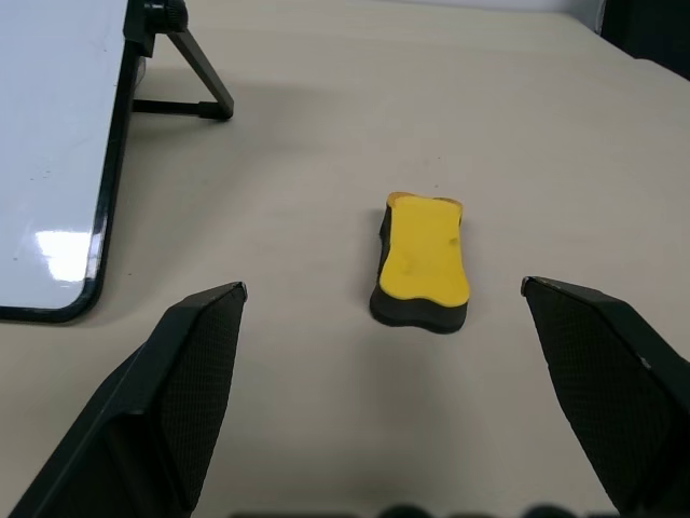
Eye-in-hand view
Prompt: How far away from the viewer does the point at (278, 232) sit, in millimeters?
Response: 206 mm

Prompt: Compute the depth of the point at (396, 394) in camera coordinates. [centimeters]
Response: 15 cm

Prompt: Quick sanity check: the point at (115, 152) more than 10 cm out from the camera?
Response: Yes

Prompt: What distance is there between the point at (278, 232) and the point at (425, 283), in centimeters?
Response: 8 cm

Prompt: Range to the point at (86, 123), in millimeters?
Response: 169 mm

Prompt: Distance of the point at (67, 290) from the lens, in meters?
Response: 0.15 m

